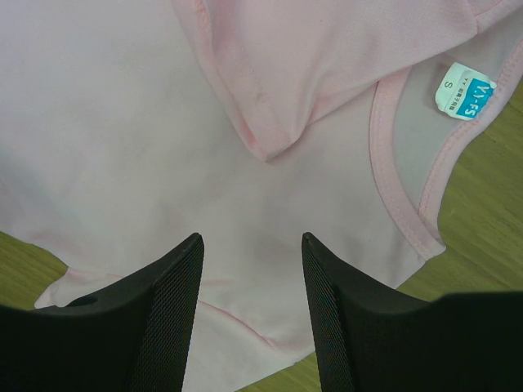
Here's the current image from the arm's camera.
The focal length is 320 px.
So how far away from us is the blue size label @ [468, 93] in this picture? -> Somewhere near 17.6 cm.
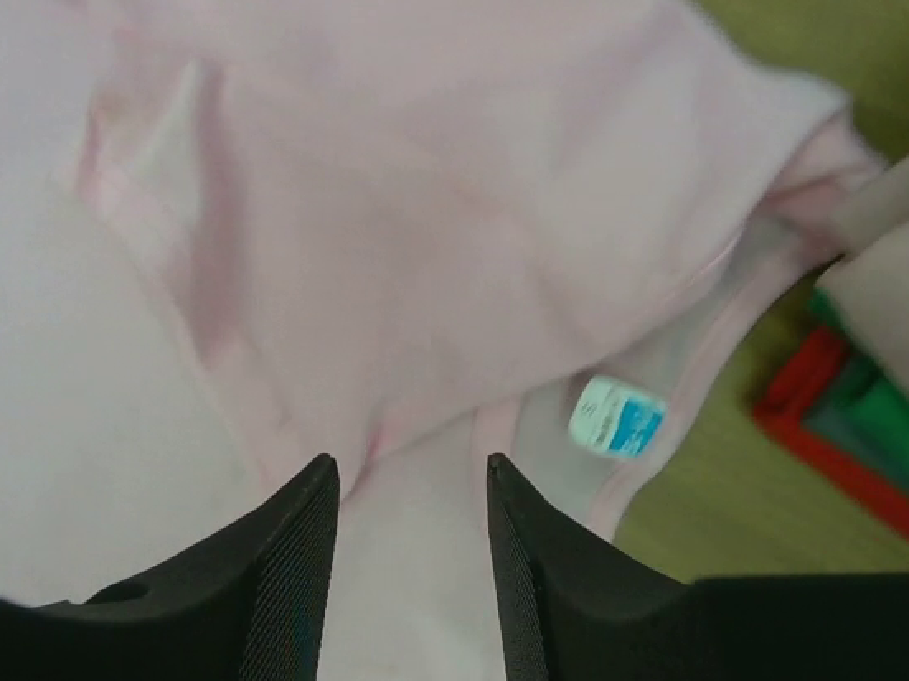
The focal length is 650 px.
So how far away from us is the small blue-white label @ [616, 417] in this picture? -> Somewhere near 21.8 cm.
